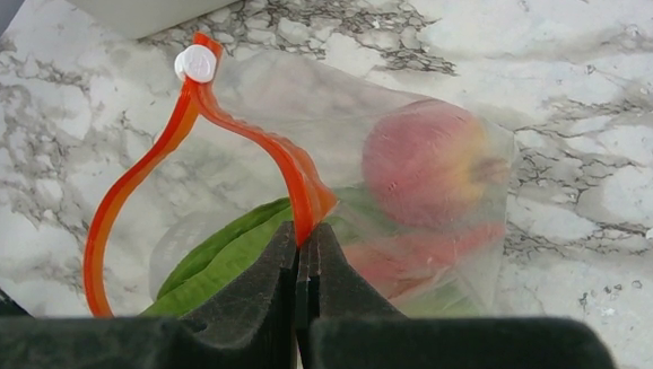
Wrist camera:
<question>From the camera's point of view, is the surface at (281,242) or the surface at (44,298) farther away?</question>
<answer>surface at (44,298)</answer>
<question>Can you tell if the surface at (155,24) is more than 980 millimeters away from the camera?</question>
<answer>no</answer>
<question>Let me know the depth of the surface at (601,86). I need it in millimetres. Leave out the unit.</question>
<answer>374</answer>
